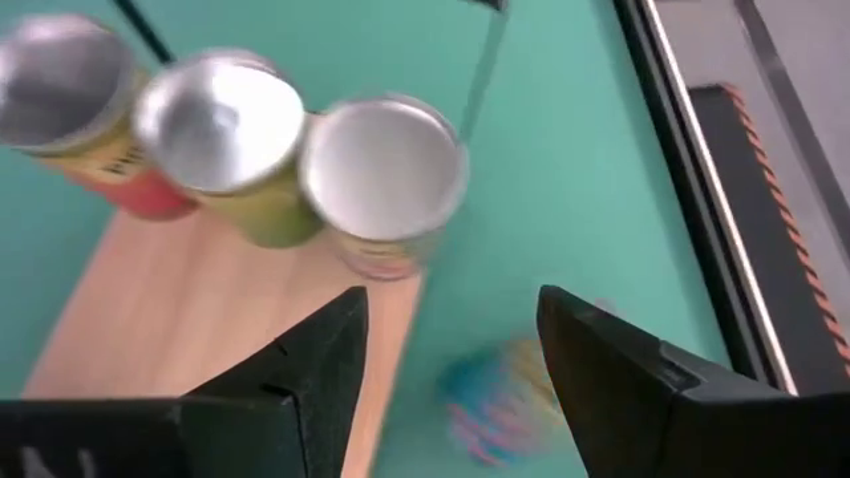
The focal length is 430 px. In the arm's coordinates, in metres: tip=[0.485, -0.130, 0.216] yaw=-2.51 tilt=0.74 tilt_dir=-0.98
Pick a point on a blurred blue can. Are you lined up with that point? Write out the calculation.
Blurred blue can: at (485, 397)
Spot straight below the gripper: (429, 371)
Error right in the picture ≈ 0.038 m
Error up in the picture ≈ -0.016 m
Picture right, in the arm's axes = (cos(yaw), sin(yaw)) = (cos(-2.51), sin(-2.51)) = (-0.807, -0.590)
Picture up, in the arm's axes = (-sin(yaw), cos(yaw)) = (0.590, -0.807)
Move = error right × picture right + error up × picture up = 0.038 × (-0.807, -0.590) + (-0.016) × (0.590, -0.807) = (-0.040, -0.010) m
Goal = tip + move = (0.485, -0.130) + (-0.040, -0.010) = (0.445, -0.140) m
Distance to move = √((-0.040)² + (-0.010)²) = 0.041 m
Lined up (within 0.02 m)? 0.041 ≥ 0.02, so no
